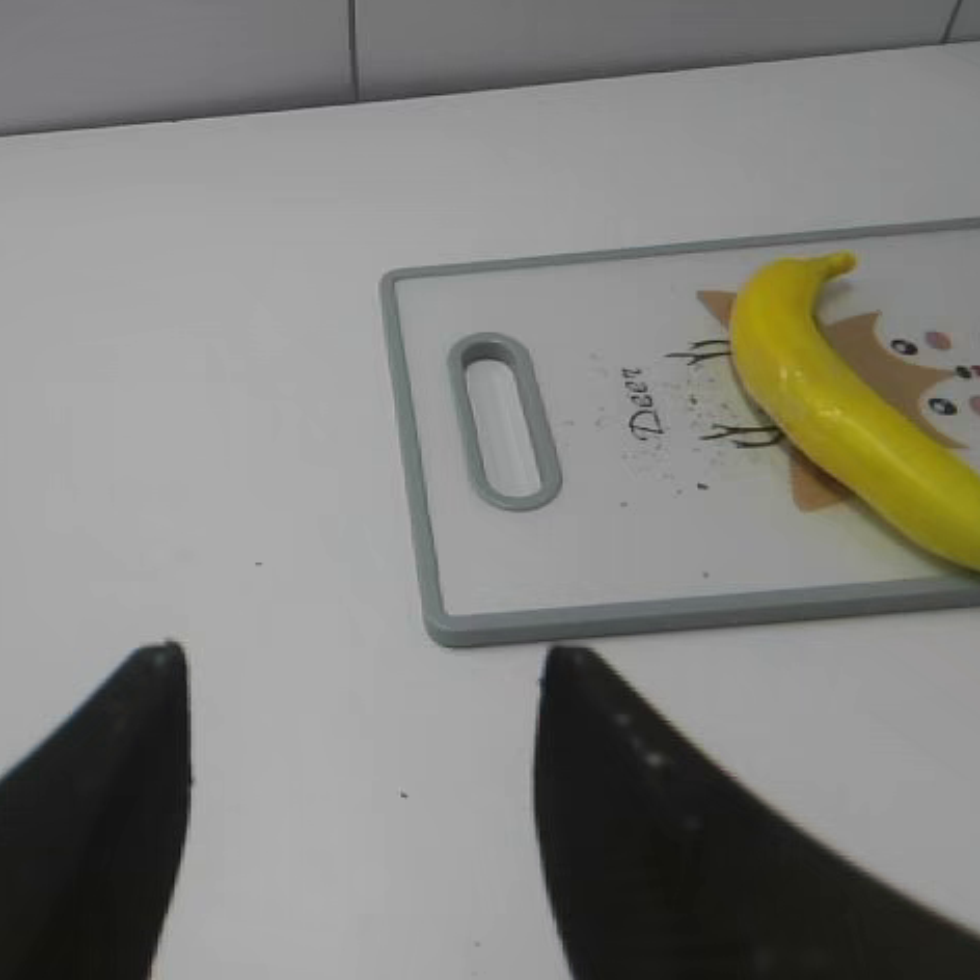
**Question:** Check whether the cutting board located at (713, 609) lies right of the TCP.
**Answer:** Yes.

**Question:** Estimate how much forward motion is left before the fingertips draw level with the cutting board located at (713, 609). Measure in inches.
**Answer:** ~9.8 in.

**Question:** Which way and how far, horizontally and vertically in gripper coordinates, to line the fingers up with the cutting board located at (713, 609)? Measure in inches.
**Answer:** Right by 5.5 in, down by 4.9 in.

